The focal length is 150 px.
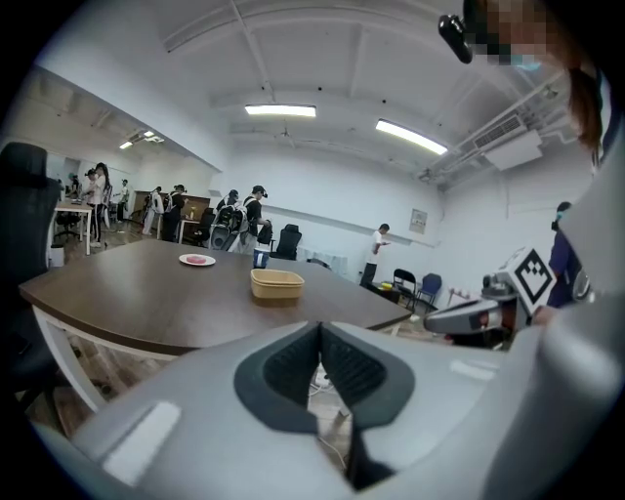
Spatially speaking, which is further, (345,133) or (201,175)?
(201,175)

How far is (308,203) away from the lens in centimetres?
333.5

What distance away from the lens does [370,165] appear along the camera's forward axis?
3.153m

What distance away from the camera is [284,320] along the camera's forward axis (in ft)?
1.123

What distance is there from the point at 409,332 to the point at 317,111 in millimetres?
3994

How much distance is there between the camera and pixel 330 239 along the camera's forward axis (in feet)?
11.268

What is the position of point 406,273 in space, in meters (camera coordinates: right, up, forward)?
(1.613, -0.440, 2.358)

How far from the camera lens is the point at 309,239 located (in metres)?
3.467

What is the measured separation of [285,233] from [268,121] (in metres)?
2.666

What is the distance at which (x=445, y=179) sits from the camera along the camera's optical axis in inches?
105.04

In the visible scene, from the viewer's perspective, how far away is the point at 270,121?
8.614 feet

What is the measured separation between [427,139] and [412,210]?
1.856 meters

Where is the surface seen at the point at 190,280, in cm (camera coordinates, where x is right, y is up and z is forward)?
(-40.2, -10.2, 38.7)

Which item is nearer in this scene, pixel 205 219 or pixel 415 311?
pixel 415 311

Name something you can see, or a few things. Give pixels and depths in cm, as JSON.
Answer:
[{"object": "container", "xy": [278, 284], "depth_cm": 44.7}]

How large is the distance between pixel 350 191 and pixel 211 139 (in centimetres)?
341.5

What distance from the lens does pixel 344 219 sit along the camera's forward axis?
3.320 m
